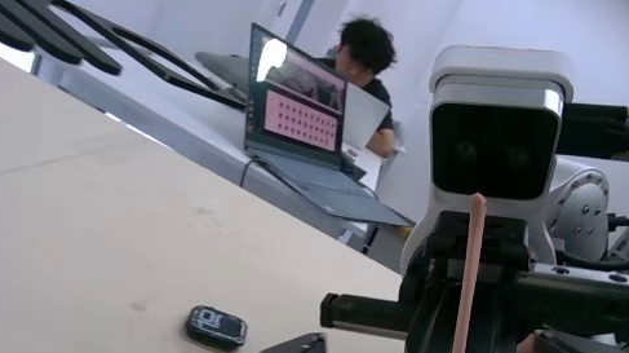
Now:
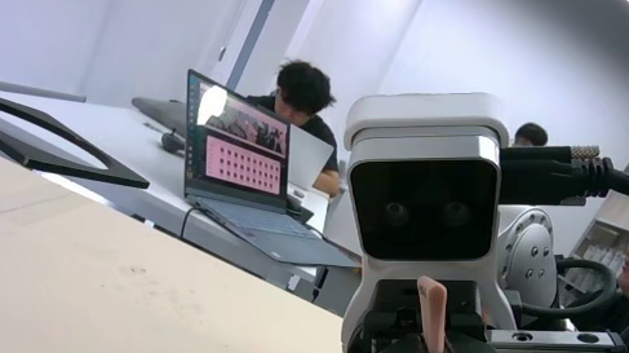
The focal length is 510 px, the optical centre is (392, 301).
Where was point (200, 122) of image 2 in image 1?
[260, 76]
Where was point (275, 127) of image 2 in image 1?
[333, 83]
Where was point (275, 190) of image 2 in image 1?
[330, 147]
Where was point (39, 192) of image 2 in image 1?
[118, 137]
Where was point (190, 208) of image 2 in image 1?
[249, 161]
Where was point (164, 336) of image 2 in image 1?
[229, 271]
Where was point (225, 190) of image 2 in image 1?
[283, 145]
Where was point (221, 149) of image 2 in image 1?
[280, 104]
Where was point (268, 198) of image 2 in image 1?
[323, 154]
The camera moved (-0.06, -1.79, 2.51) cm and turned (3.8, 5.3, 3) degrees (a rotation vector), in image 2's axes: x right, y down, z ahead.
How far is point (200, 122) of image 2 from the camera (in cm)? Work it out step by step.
Match in image 1: (260, 76)
Lens distortion: small
Without the rotation = (260, 76) rotated by (-3.8, -5.3, -3) degrees = (202, 118)
Disparity in y = 118 - 122 = -4 px, too small to triangulate
Depth by eye ≈ 93.8 cm
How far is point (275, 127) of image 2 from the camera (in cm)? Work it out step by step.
Match in image 1: (333, 83)
Lens distortion: small
Without the rotation = (333, 83) rotated by (-3.8, -5.3, -3) degrees = (276, 123)
Disparity in y = 123 - 127 = -4 px, too small to triangulate
Depth by eye ≈ 110.7 cm
